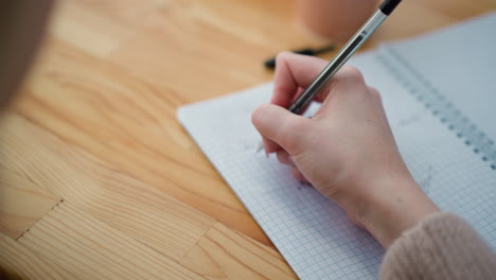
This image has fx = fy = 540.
Is the pen barrel at (338, 62) at less than 70 centimetres from the camera? Yes or no?
=> Yes.
Could you estimate how far the spot at (251, 194) is from the camera? Use centimeters. Round it. Answer in a sentence.
=> The spot at (251, 194) appears at a camera distance of 36 centimetres.
Give me the direct distance from the spot at (251, 194) to the pen barrel at (338, 62). Use centimeters. Round it. Answer in a sentence.
=> The actual distance between the spot at (251, 194) and the pen barrel at (338, 62) is close to 10 centimetres.
